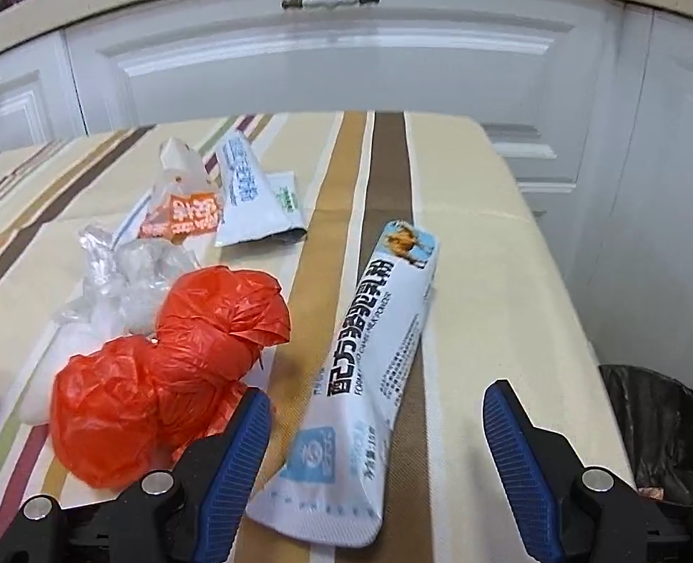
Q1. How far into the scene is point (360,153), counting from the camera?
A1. Approx. 347mm.

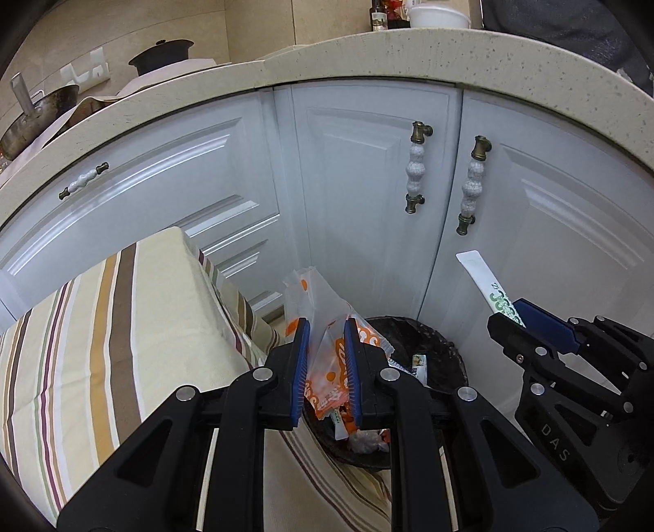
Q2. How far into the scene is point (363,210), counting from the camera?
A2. Approx. 424mm.

